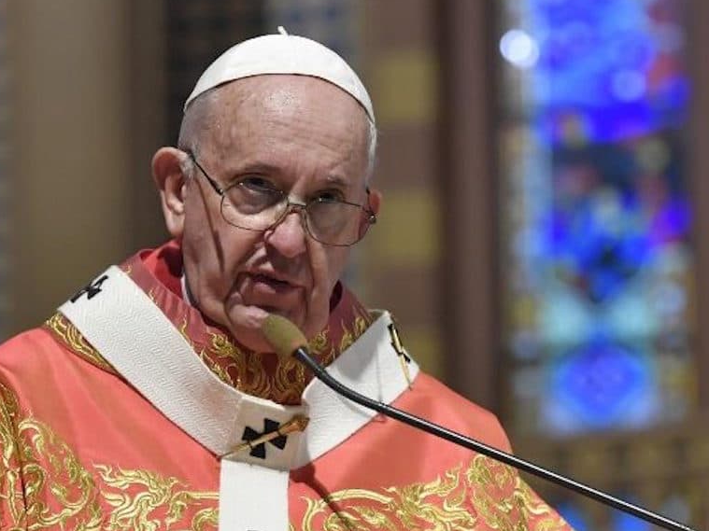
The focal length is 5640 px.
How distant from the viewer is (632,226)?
50.0ft

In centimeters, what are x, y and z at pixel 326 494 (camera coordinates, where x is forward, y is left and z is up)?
(693, 3, -28)

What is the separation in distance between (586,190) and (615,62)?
40cm

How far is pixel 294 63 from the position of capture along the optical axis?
7.13 metres

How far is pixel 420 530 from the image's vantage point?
22.8ft

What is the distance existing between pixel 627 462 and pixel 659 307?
1.24m

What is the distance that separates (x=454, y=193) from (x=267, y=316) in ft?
29.9

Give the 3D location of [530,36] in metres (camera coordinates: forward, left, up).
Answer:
(15.82, -0.49, 0.64)

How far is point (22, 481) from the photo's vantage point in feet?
21.3

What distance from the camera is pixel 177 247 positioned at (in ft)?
23.6

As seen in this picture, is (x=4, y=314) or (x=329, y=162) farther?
(x=4, y=314)

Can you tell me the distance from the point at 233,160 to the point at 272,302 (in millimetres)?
189

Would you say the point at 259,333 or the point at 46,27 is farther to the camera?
the point at 46,27

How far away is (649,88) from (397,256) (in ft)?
2.77

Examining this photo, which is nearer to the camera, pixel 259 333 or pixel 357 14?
pixel 259 333

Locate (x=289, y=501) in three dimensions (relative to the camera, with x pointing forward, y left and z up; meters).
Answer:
(6.84, 0.08, -0.29)

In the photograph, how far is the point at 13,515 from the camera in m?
6.35

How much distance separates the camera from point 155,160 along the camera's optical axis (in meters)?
7.09

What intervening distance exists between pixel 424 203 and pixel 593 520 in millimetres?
2054

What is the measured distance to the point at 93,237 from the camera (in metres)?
15.1

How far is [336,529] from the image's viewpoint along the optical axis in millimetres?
6839
